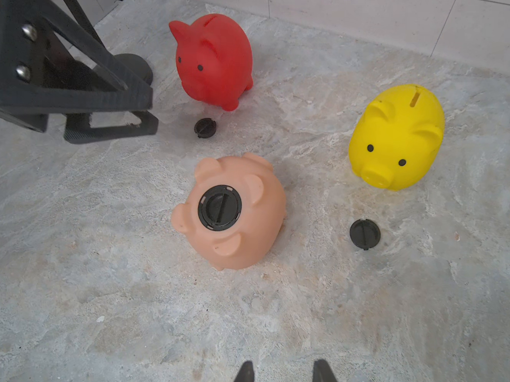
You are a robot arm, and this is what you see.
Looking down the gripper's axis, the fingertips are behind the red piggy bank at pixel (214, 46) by 347 mm.
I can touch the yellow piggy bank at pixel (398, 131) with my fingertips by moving 119 mm right, 48 mm up and 221 mm forward.
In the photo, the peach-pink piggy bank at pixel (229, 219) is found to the left of the gripper.
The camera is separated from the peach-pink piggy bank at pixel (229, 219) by 247 mm.
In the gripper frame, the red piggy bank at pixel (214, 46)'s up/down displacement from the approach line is 132 mm up.
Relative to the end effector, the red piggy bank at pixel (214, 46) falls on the left.
